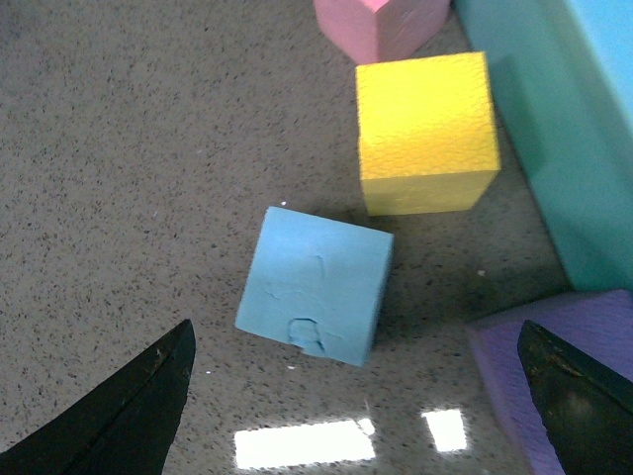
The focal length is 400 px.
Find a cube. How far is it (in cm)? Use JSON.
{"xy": [427, 141], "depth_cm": 17.1}
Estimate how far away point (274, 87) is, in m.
0.26
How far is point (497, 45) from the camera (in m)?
0.20
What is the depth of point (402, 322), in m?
0.22
